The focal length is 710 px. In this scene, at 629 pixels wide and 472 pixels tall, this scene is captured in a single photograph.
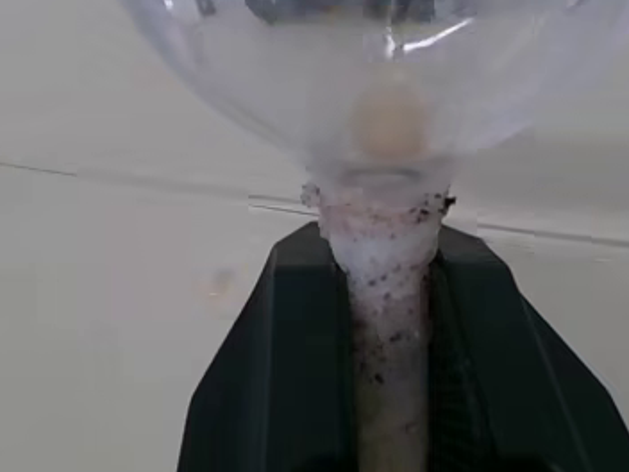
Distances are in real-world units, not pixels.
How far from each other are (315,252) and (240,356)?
0.053ft

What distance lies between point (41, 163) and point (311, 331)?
0.188 metres

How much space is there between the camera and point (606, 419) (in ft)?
0.214

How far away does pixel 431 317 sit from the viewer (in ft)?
0.249

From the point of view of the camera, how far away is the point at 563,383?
6.6 centimetres

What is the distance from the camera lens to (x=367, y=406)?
0.077 metres

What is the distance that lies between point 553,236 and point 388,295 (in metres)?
0.112

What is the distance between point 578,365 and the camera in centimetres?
6.8

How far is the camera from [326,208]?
0.074 metres

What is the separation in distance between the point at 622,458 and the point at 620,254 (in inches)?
4.58

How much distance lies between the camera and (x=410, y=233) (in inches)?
2.91

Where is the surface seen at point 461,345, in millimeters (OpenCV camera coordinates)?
(14, 10, 68)

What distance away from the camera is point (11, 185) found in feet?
0.738

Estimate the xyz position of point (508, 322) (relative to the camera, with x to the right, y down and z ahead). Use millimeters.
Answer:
(19, 8, 70)

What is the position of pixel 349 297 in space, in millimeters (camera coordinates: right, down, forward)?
(4, 6, 75)

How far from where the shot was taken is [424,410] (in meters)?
0.077
